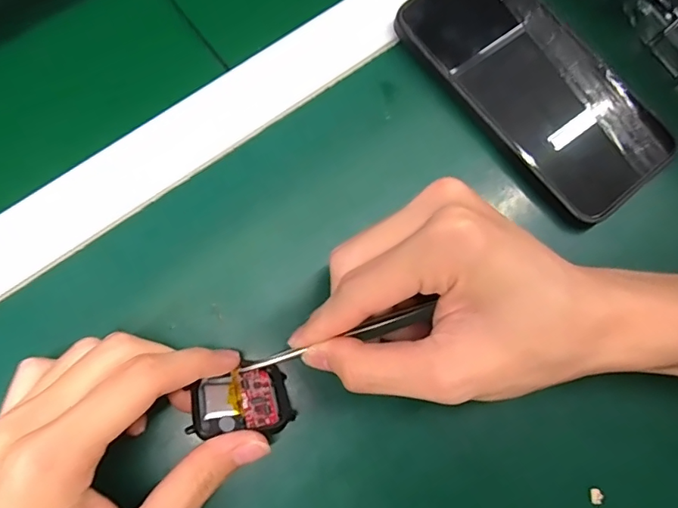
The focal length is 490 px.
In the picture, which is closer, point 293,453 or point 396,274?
point 396,274

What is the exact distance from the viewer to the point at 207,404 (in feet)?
0.733

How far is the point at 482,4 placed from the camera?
1.278 ft

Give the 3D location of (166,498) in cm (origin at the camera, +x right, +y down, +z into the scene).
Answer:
(-7.0, 9.9, 19.3)

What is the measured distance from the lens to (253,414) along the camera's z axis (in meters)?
0.224

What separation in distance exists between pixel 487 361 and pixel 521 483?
98mm

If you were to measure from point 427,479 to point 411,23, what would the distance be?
24.7 cm

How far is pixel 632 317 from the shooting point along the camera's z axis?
211mm

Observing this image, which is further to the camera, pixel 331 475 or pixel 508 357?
pixel 331 475

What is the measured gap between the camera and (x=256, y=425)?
221 mm

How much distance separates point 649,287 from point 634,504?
0.357 feet

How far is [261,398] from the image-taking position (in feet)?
0.761

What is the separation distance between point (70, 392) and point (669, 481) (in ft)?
0.908

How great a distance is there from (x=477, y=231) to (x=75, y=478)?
0.566 feet

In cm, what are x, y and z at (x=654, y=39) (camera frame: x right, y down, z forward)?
(18.5, -12.7, 30.5)

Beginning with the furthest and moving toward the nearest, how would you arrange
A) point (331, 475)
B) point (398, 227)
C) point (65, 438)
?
point (331, 475) > point (398, 227) > point (65, 438)

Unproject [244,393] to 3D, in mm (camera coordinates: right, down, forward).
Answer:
(-45, 67, 232)

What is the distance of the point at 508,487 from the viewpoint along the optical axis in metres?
0.250

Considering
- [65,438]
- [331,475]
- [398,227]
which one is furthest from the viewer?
[331,475]

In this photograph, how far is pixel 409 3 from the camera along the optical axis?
0.287 m

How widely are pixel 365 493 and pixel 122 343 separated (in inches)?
5.35

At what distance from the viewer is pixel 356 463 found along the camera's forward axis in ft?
0.796
